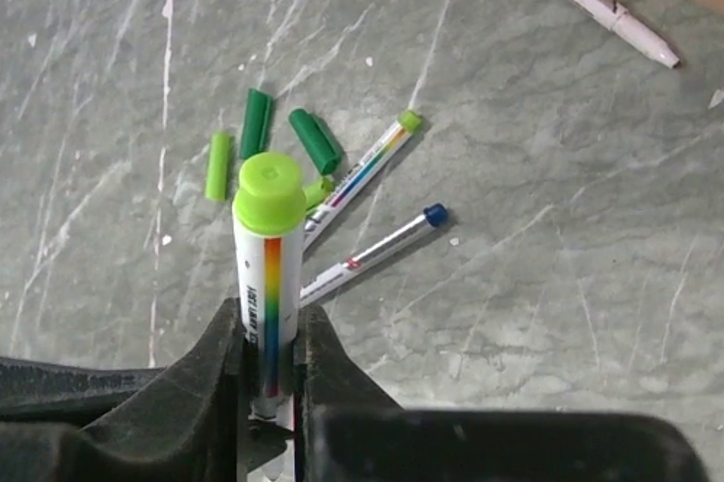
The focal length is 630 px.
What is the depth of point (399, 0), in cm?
32.7
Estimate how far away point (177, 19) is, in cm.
43.1
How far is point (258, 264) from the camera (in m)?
0.10
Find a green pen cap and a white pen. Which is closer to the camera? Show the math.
Green pen cap: pixel (270, 205), depth ≈ 8.8 cm
White pen: pixel (613, 16), depth ≈ 25.4 cm
Depths: 8.8 < 25.4
Answer: green pen cap
